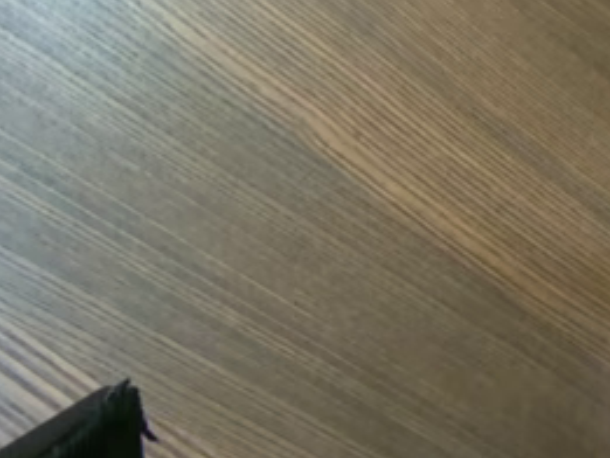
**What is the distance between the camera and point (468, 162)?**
It's about 31.2 cm away.

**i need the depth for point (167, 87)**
Somewhere near 30.7 cm.

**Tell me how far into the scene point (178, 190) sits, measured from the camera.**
Maybe 31.1 cm.

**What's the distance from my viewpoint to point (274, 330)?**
Its depth is about 31.6 cm.

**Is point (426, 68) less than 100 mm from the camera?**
no

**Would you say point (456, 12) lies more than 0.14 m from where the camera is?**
yes

